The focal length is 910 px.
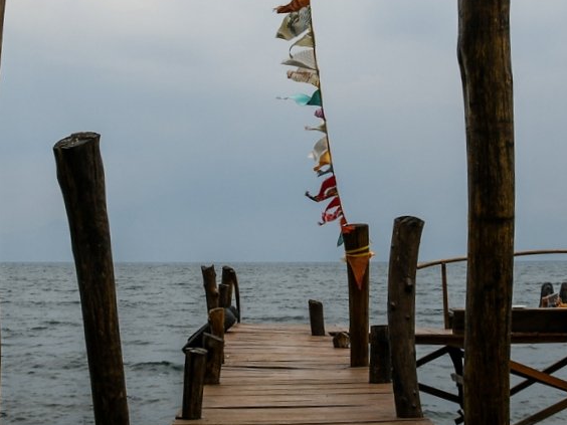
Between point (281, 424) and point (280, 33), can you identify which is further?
point (280, 33)

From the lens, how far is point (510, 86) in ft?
13.9

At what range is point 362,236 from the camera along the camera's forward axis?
9939 millimetres

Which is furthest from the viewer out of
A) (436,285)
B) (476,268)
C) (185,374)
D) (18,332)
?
(436,285)

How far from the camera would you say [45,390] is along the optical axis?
20.7 meters

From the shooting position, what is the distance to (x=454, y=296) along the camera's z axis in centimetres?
7264

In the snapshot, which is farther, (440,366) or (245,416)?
(440,366)

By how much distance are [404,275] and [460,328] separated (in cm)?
123

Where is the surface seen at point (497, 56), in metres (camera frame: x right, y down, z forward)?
(0.99, -0.72, 4.20)

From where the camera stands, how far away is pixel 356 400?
25.8 ft

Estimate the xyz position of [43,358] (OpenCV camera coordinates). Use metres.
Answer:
(-7.07, 4.28, 27.17)

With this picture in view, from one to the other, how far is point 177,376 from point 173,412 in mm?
5307

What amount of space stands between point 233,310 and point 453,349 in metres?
7.04

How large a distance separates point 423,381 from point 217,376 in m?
14.1

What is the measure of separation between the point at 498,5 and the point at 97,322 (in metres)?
2.51

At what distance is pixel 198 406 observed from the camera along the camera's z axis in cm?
707

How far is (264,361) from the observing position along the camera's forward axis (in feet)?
34.4

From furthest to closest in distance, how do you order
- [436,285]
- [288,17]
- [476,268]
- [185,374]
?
[436,285]
[288,17]
[185,374]
[476,268]

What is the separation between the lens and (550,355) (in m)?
29.9

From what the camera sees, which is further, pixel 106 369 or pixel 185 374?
pixel 185 374

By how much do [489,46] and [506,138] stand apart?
17.0 inches

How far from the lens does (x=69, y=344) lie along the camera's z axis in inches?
1264

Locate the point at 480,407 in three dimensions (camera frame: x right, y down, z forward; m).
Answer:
(0.91, 0.90, 4.28)
